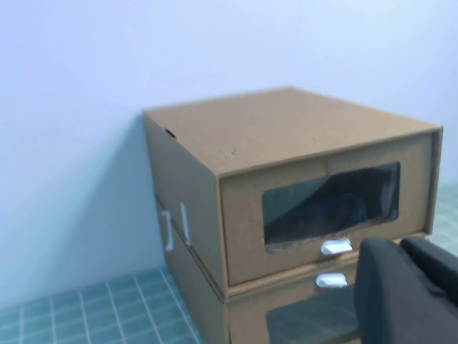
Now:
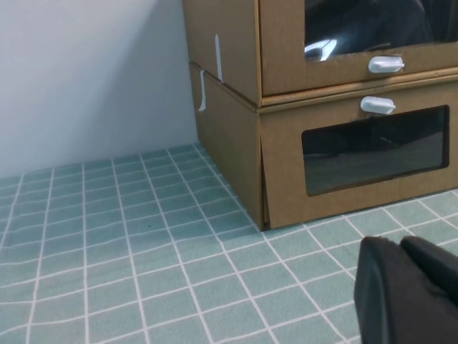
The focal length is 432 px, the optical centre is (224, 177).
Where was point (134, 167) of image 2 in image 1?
[103, 304]
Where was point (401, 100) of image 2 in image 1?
[351, 273]
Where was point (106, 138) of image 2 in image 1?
[74, 270]
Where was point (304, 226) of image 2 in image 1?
out of view
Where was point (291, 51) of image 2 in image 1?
[253, 247]
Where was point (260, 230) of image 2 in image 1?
out of view
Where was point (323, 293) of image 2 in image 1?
out of view
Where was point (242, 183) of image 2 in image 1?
out of view
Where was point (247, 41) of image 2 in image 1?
[212, 235]
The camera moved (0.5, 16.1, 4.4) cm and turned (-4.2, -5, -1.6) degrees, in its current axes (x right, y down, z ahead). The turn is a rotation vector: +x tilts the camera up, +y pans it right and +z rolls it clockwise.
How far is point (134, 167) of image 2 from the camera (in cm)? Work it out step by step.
Match in image 1: (103, 304)
Lens distortion: small
Corrected for the turn = (103, 304) rotated by (4.2, 5, 1.6) degrees = (142, 265)
Parallax in y = 265 - 167 = 98 px
Pixels from centre = 265 - 177 = 88 px
Depth = (focal length * move down - pixels from centre * move ahead) / parallax = (432 * 16.1 - 88 * 4.4) / 98 = (6955.2 - 387.2) / 98 = 6568 / 98 = 67.0 cm
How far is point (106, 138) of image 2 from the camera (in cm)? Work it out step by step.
Match in image 1: (74, 270)
Lens distortion: small
Corrected for the turn = (74, 270) rotated by (4.2, 5, 1.6) degrees = (115, 232)
Parallax in y = 232 - 138 = 94 px
Pixels from centre = 232 - 177 = 55 px
Depth = (focal length * move down - pixels from centre * move ahead) / parallax = (432 * 16.1 - 55 * 4.4) / 94 = (6955.2 - 242) / 94 = 6713.2 / 94 = 71.4 cm
